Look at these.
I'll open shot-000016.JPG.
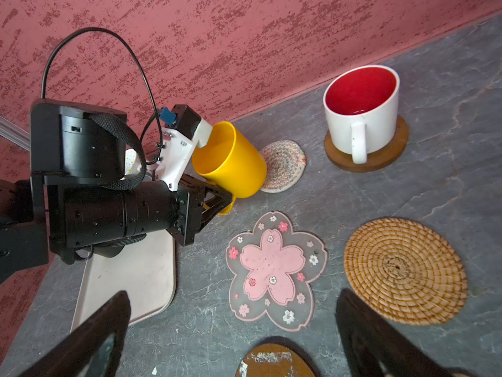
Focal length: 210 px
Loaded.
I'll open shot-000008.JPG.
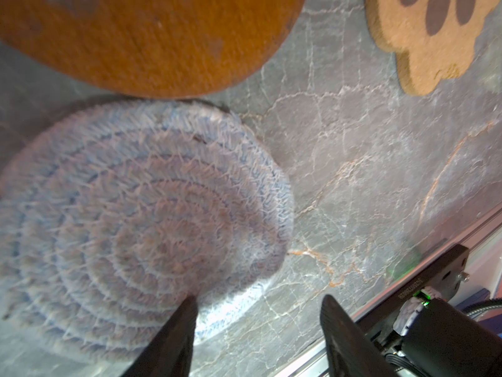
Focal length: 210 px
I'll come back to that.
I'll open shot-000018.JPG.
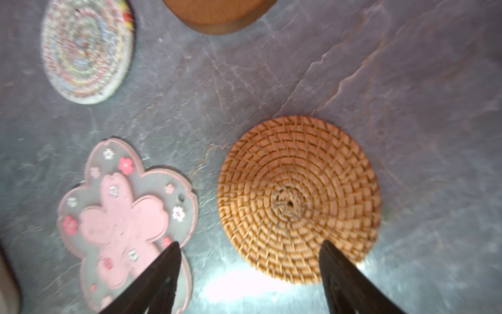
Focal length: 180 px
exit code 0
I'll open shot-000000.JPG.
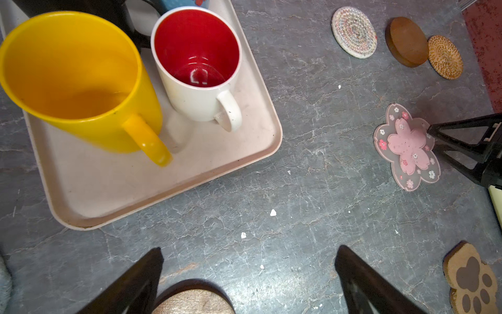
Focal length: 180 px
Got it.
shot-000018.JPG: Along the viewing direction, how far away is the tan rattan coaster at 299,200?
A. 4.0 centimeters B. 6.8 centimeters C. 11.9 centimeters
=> C
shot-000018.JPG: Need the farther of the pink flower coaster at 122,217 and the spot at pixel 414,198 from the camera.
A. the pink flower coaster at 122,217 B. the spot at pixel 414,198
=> A
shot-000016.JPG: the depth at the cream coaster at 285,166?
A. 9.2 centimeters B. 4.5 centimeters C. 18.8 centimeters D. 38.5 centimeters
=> D
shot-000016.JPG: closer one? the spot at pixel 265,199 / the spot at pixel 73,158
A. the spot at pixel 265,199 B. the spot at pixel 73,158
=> B
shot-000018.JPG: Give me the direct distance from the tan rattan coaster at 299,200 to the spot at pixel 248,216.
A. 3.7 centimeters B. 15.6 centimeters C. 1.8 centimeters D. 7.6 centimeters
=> A
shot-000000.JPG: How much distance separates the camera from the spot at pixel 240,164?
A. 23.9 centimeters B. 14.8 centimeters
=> A
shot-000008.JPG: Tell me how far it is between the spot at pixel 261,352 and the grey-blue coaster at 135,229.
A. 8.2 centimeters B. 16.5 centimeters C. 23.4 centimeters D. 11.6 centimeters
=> D
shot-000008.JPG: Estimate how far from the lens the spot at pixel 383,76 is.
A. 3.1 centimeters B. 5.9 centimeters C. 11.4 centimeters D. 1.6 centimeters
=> C
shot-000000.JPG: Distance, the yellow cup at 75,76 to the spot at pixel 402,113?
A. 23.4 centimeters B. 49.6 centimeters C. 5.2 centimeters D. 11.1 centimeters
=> B
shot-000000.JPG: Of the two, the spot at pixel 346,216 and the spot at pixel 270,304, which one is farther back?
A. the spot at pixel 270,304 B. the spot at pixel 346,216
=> B
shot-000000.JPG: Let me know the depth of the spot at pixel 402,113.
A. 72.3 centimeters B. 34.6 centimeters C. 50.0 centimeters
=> B
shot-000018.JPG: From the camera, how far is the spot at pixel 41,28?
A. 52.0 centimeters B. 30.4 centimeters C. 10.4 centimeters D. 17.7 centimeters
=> D
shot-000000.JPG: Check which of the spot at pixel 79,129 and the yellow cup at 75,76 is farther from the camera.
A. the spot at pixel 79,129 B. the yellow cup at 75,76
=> B
